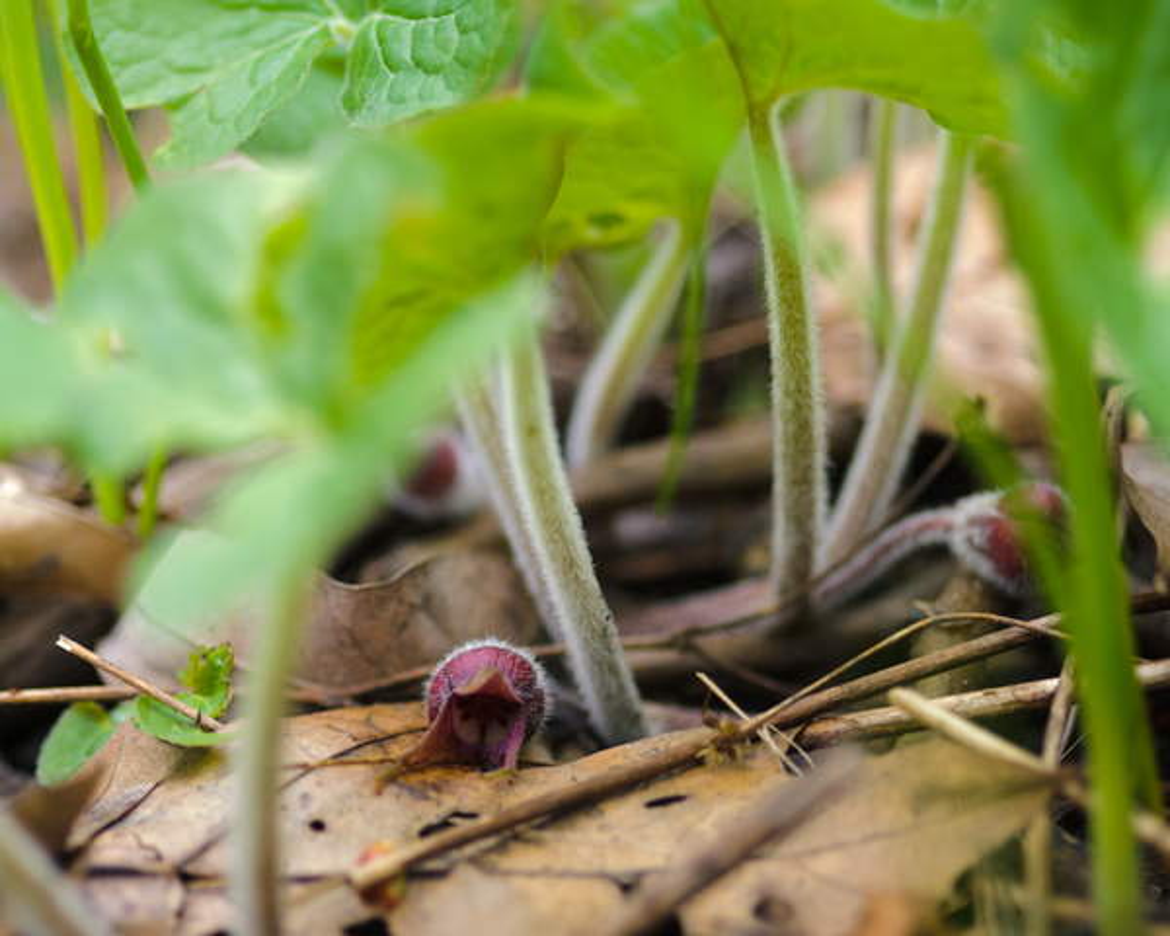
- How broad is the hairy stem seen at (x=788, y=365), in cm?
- 1.1 centimeters
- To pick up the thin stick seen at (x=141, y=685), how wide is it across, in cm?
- 0.3 centimeters
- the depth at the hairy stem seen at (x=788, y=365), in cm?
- 27.3 centimeters
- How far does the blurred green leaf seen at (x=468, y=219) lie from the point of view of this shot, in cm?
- 19.3 centimeters
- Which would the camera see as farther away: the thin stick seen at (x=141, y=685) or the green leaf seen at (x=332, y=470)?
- The thin stick
